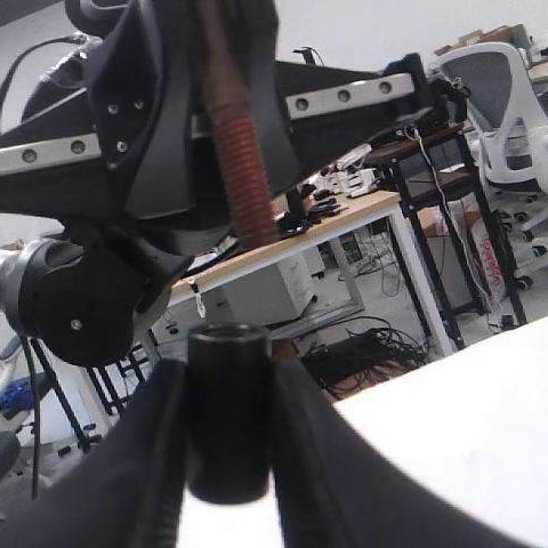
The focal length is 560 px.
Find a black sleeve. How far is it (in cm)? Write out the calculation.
Position in the image: (226, 424)
Edge pixels: (230, 323), (230, 504)
Size in the image = 504 - 323 = 181 px
Real size: about 3.4 cm
Distance from the camera = focal length * real size / size in the image = 560 * 3.4 / 181 = 10.5 cm
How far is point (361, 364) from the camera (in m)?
1.95
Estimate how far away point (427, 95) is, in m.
0.20
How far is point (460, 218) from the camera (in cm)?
227.0
